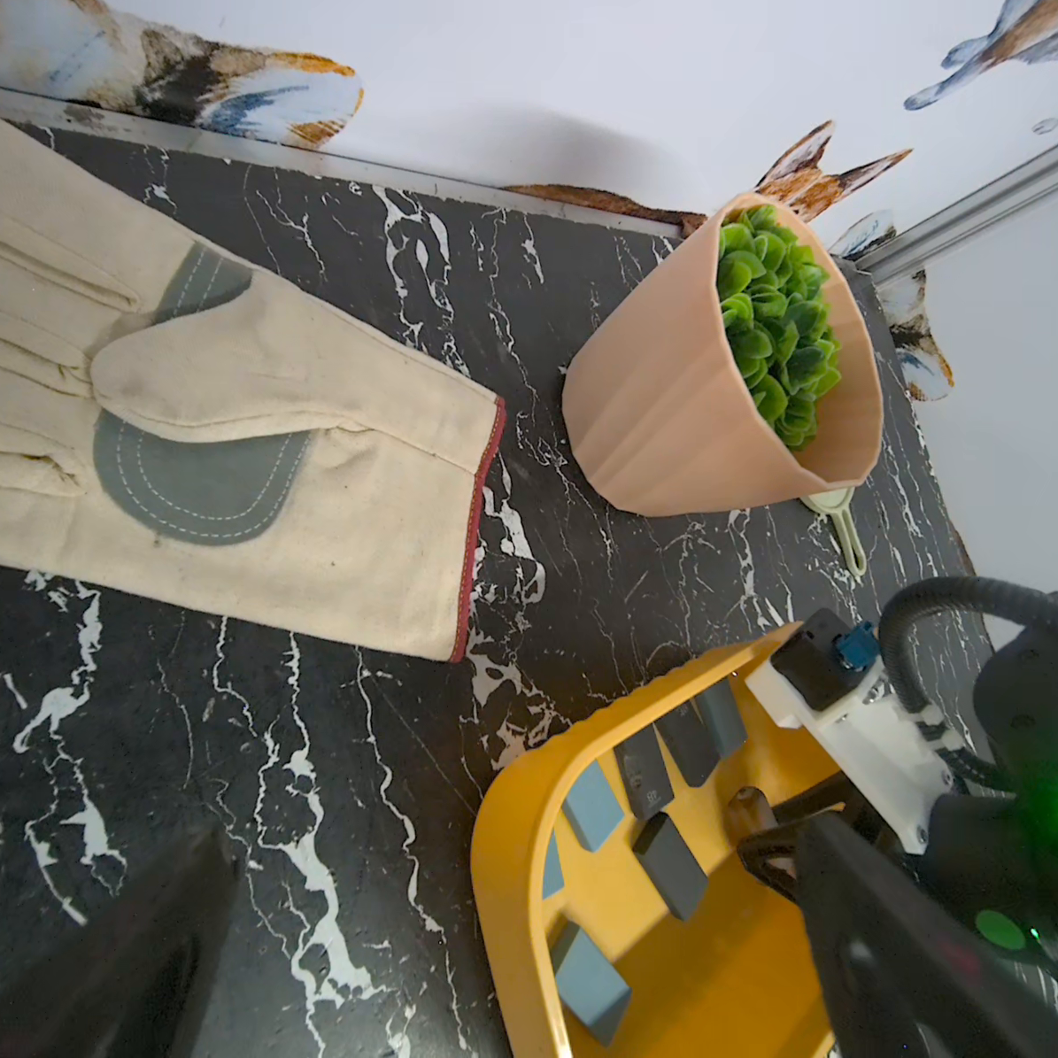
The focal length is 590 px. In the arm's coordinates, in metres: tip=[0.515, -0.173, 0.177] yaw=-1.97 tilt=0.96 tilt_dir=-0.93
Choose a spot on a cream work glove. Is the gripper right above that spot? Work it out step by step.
Cream work glove: pixel (105, 391)
Spot straight below the gripper: (272, 779)
Gap right in the image ~ -0.072 m
Gap up in the image ~ 0.120 m
Image right, in the arm's axes = (cos(yaw), sin(yaw)) = (cos(-1.97), sin(-1.97)) = (-0.389, -0.921)
Image up, in the arm's axes = (-sin(yaw), cos(yaw)) = (0.921, -0.389)
Move = gap right * image right + gap up * image up = -0.072 * (-0.389, -0.921) + 0.120 * (0.921, -0.389) = (0.139, 0.020) m
Target = tip + move = (0.515, -0.173) + (0.139, 0.020) = (0.654, -0.153) m
Distance to move = sqrt(0.139**2 + 0.020**2) = 0.140 m
Lined up (within 0.02 m)? 0.140 >= 0.02, so no
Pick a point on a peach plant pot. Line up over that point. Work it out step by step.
Peach plant pot: pixel (684, 412)
Spot straight below the gripper: (272, 779)
Gap right in the image ~ 0.129 m
Gap up in the image ~ 0.136 m
Image right, in the arm's axes = (cos(yaw), sin(yaw)) = (cos(-1.97), sin(-1.97)) = (-0.389, -0.921)
Image up, in the arm's axes = (-sin(yaw), cos(yaw)) = (0.921, -0.389)
Move = gap right * image right + gap up * image up = 0.129 * (-0.389, -0.921) + 0.136 * (0.921, -0.389) = (0.075, -0.172) m
Target = tip + move = (0.515, -0.173) + (0.075, -0.172) = (0.590, -0.345) m
Distance to move = sqrt(0.075**2 + (-0.172)**2) = 0.188 m
Lined up to begin with (within 0.02 m)? 0.188 >= 0.02, so no
